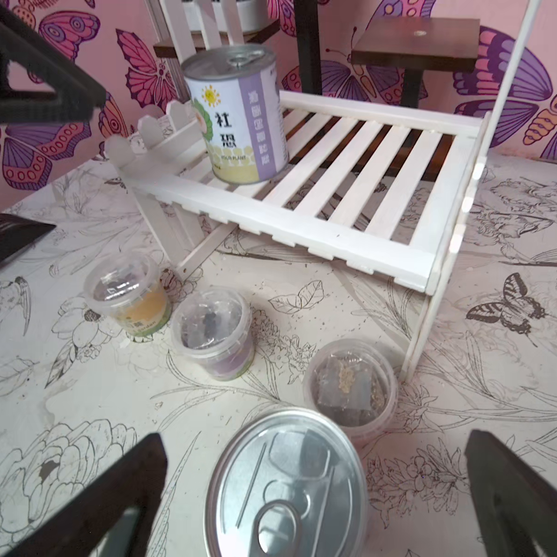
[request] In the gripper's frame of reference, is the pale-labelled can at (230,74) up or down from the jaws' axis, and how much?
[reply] 10.6 centimeters up
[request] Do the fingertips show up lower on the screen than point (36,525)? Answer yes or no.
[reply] No
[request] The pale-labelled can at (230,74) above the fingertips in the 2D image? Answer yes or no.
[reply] Yes
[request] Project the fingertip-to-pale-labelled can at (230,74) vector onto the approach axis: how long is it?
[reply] 19.6 centimeters
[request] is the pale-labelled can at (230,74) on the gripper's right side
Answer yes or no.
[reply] No
